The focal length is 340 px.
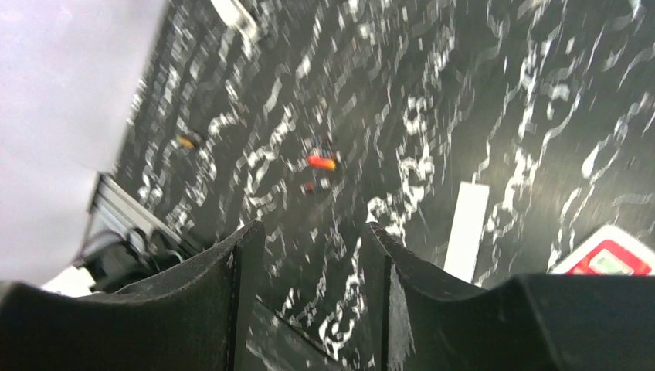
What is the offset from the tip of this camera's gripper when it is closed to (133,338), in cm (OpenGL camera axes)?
(-2.4, -0.7, 9.5)

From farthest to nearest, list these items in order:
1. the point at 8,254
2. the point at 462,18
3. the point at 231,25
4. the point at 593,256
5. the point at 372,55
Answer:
1. the point at 8,254
2. the point at 231,25
3. the point at 372,55
4. the point at 462,18
5. the point at 593,256

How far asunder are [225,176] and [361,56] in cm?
28.6

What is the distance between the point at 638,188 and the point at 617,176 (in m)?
0.019

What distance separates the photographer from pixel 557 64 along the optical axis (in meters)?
0.343

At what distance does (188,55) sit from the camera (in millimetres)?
622

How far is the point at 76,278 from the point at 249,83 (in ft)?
1.229

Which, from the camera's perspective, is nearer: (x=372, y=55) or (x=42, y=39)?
(x=372, y=55)

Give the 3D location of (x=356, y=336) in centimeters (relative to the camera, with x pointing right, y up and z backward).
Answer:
(3.6, -19.0, -42.9)

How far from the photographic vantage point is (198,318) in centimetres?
8.1

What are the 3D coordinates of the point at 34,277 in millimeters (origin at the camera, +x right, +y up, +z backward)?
(-623, -187, -703)

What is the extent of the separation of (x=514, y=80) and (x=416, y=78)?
108mm

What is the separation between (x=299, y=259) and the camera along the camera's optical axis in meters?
0.478

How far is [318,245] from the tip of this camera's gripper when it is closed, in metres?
0.321

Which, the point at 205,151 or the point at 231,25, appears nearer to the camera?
the point at 231,25

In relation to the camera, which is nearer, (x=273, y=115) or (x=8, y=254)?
(x=273, y=115)

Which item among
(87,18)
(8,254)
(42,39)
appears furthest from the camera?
(8,254)

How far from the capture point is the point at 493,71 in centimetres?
37.2

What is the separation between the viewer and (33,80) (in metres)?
0.567

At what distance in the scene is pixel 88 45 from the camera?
60.7 cm

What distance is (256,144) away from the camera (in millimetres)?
528

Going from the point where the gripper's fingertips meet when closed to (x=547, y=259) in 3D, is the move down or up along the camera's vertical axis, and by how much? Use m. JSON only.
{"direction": "down", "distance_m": 0.054}

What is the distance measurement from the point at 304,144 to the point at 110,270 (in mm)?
324

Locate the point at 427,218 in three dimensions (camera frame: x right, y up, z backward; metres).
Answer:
(0.118, -0.035, -0.396)

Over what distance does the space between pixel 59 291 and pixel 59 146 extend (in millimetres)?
339

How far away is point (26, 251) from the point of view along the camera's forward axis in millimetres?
671

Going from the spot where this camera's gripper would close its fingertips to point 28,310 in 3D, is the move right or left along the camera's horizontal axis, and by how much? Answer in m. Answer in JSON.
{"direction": "left", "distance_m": 0.027}
